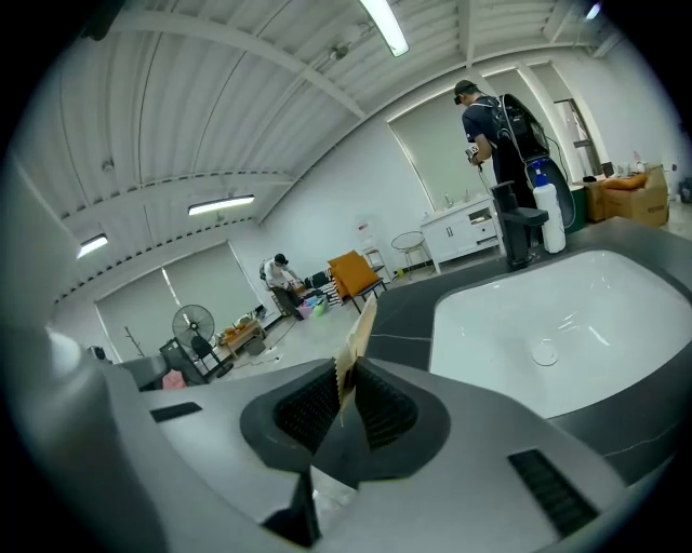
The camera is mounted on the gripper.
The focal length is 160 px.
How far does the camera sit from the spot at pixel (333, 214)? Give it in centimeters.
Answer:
325.7 cm
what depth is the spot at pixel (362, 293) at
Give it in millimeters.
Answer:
1824 mm
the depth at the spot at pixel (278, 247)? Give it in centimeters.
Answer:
445.4 cm
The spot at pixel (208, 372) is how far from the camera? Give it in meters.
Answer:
2.498 m
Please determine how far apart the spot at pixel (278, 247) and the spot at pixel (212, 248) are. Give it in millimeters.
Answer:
1785 mm
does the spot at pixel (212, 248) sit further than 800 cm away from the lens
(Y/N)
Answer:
N
